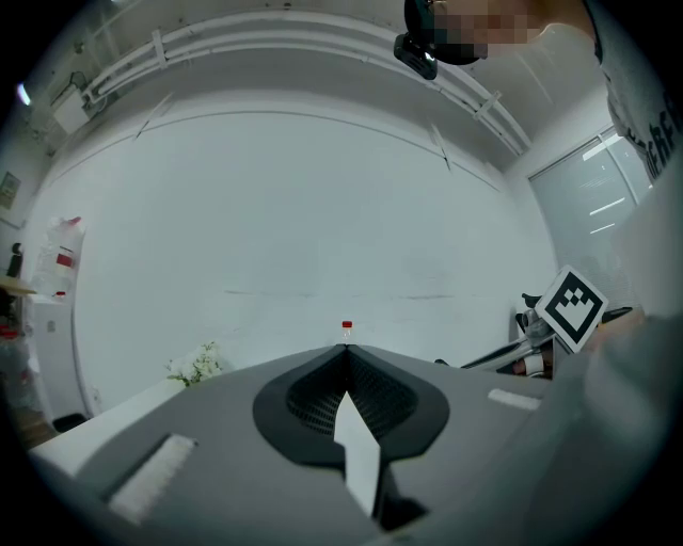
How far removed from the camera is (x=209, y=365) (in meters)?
0.369

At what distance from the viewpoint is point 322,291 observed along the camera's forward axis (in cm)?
58.8

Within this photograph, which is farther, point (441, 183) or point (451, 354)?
point (441, 183)

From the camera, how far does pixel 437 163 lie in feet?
3.119

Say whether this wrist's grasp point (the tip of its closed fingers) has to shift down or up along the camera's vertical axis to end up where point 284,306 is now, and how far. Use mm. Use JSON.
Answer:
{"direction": "down", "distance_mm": 73}

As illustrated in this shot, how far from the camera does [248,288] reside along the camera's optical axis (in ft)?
1.713

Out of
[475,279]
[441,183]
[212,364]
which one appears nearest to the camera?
[212,364]

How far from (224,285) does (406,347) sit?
0.756 m

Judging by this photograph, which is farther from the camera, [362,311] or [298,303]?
[362,311]

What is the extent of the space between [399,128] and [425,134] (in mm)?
294

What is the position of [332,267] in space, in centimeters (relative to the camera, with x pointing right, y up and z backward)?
(-3.8, 1.5, -61.4)

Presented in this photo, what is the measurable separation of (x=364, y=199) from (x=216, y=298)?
73.6 cm

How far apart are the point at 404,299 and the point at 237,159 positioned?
101.1 centimetres

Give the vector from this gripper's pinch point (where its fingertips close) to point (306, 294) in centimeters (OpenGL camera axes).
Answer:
(-13.7, -3.3, -46.1)

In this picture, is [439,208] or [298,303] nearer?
[298,303]

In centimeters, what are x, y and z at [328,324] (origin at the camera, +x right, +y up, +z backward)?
(-5.2, -19.6, -56.8)

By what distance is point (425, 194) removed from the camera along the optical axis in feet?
2.730

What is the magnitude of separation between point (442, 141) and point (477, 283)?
1252 mm

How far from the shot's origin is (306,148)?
692 millimetres

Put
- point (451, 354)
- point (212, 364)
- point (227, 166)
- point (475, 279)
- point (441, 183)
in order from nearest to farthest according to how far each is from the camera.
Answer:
1. point (212, 364)
2. point (227, 166)
3. point (451, 354)
4. point (475, 279)
5. point (441, 183)

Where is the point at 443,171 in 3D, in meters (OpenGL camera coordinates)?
(0.737, 0.732, -0.950)

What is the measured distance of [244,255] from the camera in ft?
1.768

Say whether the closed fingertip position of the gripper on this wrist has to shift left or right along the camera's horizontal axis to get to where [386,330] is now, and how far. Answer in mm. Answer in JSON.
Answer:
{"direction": "right", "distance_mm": 172}

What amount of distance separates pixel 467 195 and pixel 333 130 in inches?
41.81

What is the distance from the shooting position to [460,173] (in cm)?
102.5

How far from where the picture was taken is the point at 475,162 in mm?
1208

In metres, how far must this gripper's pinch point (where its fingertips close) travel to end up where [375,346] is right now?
0.552
